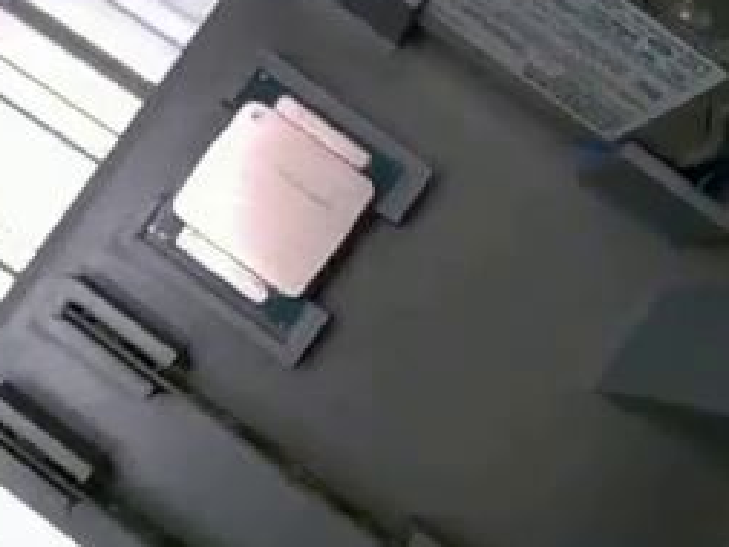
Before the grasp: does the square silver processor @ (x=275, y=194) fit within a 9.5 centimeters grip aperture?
yes

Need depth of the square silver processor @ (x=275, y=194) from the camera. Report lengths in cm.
It's about 29.7 centimeters away.

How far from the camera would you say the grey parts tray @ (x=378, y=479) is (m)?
Its depth is about 0.307 meters.

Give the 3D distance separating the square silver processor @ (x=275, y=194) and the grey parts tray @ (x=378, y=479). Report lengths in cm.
Roughly 8.2 centimeters in a straight line.

